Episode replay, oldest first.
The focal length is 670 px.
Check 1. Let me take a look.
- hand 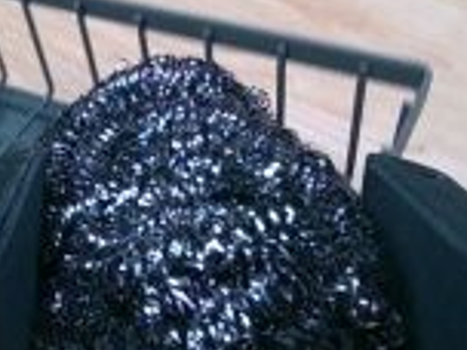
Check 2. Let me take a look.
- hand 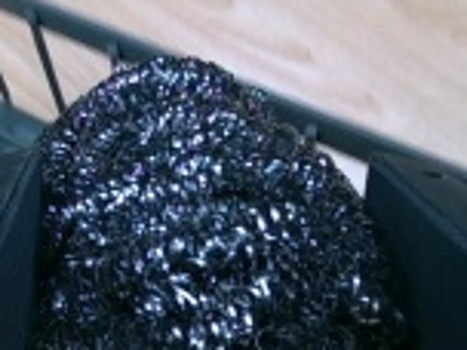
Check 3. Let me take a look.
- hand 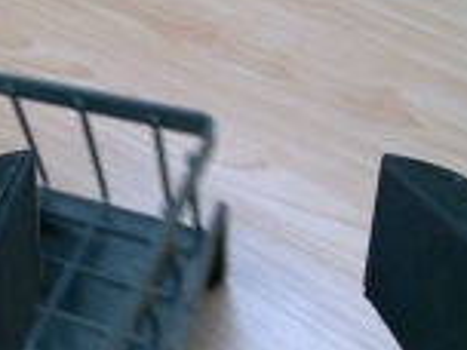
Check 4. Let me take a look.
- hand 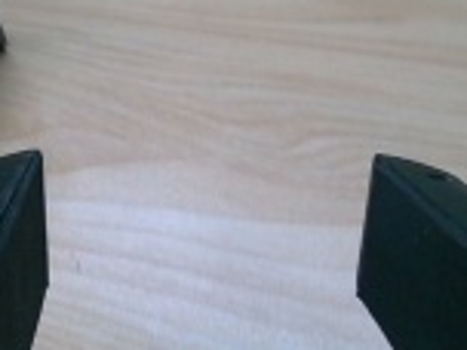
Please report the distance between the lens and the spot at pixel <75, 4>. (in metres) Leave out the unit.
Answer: 0.306
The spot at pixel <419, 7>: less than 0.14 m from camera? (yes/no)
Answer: no
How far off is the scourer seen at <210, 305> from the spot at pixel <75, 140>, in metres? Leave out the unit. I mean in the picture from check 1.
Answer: 0.039
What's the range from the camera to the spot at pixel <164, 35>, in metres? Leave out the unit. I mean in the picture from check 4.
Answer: 0.286
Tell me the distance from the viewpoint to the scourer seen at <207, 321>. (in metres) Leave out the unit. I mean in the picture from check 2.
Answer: 0.079
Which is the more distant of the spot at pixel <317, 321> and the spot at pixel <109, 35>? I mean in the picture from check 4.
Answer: spot at pixel <109, 35>
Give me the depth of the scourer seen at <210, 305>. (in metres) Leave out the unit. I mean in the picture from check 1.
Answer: 0.078
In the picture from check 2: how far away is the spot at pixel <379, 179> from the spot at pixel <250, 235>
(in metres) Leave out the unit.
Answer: 0.026
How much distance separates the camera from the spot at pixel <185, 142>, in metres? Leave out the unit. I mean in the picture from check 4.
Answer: 0.248
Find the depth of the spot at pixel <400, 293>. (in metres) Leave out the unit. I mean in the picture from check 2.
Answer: 0.093
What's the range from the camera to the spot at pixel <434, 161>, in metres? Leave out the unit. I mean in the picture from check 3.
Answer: 0.322
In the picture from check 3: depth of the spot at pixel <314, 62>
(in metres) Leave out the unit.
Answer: 0.368
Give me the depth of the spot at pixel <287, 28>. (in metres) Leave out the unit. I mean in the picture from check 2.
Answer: 0.306
